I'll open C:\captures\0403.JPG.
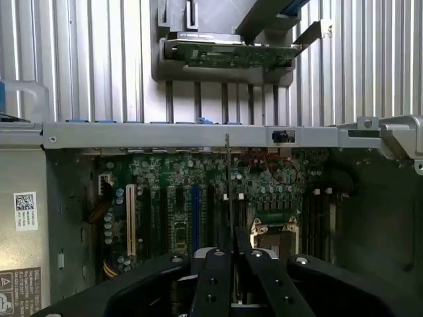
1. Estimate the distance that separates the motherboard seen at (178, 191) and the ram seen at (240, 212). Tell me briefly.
9.3 cm
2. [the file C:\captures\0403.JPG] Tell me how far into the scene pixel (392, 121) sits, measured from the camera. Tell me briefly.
Approximately 26.7 cm.
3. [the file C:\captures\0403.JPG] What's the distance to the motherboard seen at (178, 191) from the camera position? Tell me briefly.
Depth: 33.8 cm.
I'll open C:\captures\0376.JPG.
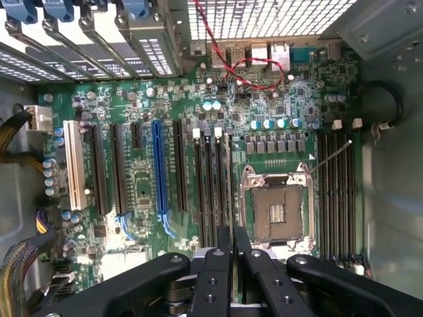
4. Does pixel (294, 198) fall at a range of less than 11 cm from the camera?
No.
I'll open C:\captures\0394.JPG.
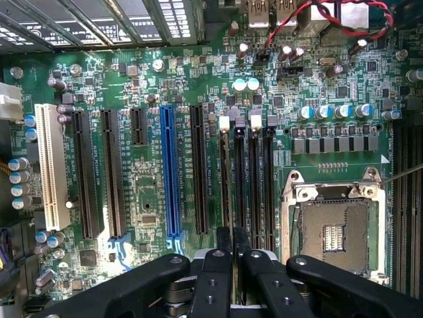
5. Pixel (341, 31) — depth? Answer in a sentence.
I'd say 15.9 cm.
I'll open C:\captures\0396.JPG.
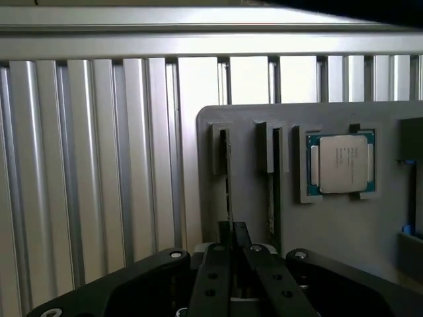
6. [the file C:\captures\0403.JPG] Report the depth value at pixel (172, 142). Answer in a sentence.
Pixel (172, 142) sits about 18.9 cm away.
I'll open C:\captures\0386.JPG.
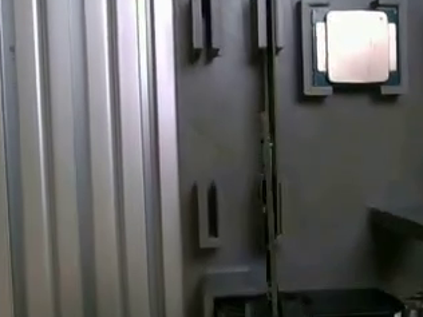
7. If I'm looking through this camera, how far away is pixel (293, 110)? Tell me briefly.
31.9 cm, roughly.
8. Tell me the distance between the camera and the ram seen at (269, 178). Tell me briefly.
About 30.3 cm from the camera.
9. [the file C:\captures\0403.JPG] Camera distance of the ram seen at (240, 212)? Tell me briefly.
Roughly 36.2 cm.
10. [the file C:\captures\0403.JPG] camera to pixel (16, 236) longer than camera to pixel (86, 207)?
No.
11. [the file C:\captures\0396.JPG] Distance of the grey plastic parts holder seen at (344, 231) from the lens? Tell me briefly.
Depth: 20.9 cm.
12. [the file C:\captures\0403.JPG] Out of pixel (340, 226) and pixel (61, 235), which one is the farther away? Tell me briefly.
Pixel (340, 226).
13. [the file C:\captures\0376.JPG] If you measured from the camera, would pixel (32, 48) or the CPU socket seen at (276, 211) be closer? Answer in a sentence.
It's pixel (32, 48).
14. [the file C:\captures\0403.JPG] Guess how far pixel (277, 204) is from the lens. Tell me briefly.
Somewhere near 37.1 cm.
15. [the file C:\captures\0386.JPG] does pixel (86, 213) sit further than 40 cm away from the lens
No.
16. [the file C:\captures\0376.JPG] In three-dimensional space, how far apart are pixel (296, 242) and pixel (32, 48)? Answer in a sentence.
My estimate is 28.2 cm.
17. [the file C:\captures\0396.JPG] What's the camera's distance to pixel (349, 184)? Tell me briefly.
Looks like 19.2 cm.
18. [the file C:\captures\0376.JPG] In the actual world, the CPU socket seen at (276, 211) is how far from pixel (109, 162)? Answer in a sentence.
I'd say 17.7 cm.
